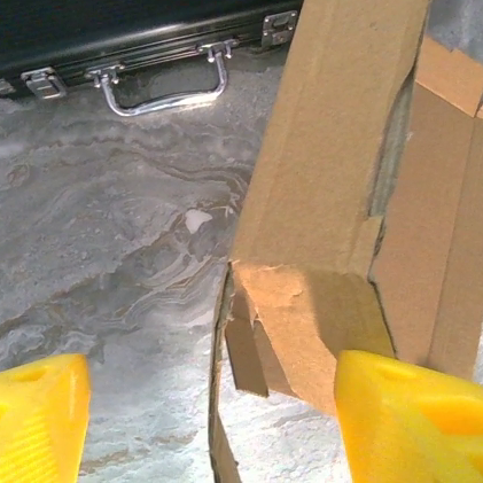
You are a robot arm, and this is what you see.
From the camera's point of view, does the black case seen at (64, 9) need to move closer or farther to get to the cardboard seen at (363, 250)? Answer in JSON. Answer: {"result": "closer"}
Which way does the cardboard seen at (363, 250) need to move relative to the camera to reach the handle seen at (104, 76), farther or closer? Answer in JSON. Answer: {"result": "farther"}
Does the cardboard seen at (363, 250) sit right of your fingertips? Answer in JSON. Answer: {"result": true}
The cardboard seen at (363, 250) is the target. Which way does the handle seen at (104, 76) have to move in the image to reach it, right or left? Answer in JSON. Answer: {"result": "right"}
